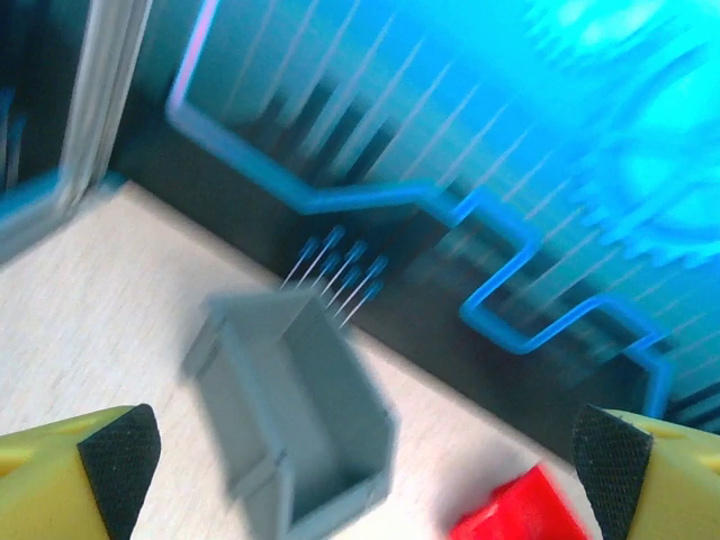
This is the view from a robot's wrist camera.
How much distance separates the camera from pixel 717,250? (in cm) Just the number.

51.4

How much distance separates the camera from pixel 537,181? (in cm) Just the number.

51.2

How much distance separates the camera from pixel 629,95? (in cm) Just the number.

44.2

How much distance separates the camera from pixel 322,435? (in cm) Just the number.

53.7

